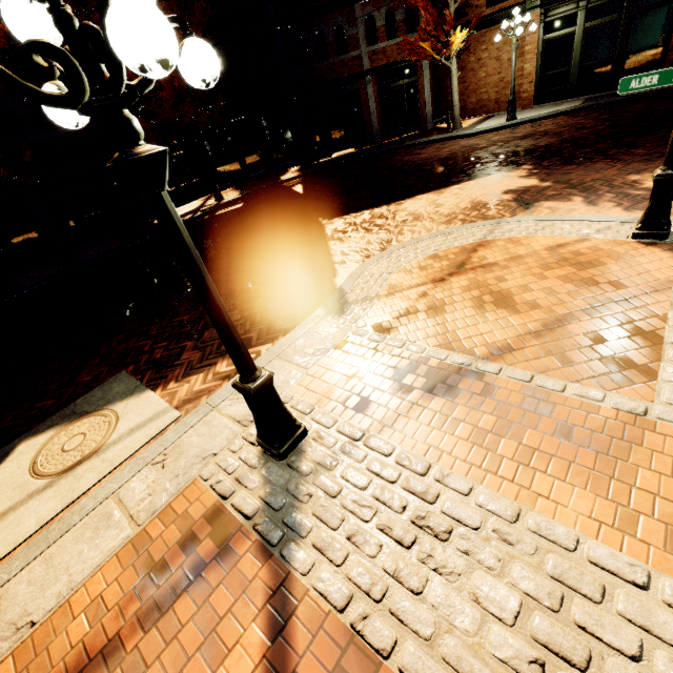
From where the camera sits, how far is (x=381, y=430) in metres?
3.22

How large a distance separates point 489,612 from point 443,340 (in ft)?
8.65

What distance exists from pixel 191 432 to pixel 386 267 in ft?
13.9

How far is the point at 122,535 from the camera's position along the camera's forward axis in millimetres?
2951

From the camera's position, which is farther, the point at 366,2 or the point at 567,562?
the point at 366,2

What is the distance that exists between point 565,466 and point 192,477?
3.24m

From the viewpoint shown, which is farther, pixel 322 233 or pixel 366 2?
pixel 366 2

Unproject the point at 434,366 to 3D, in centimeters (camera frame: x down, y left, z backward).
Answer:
(33, -109, -373)

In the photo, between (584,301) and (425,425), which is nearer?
(425,425)

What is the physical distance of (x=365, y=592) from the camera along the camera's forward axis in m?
2.19

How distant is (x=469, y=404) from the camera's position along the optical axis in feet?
10.5

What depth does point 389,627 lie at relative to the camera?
6.63 feet

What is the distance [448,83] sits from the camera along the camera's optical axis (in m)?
17.8

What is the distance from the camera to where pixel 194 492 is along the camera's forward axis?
3.16m

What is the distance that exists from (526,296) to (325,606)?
401 cm

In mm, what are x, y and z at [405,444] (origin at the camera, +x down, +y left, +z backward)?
(971, -620, -3031)

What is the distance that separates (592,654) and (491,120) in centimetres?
1957

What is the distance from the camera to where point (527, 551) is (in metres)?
2.16

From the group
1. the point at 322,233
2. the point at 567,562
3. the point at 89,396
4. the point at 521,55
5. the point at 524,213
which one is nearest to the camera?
the point at 567,562

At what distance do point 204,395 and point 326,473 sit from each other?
2318mm

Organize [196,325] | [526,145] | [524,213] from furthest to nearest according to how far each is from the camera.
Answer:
[526,145] → [524,213] → [196,325]

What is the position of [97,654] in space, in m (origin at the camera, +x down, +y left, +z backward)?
(2.18, 1.64, -2.31)

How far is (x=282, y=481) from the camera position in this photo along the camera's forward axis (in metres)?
3.01
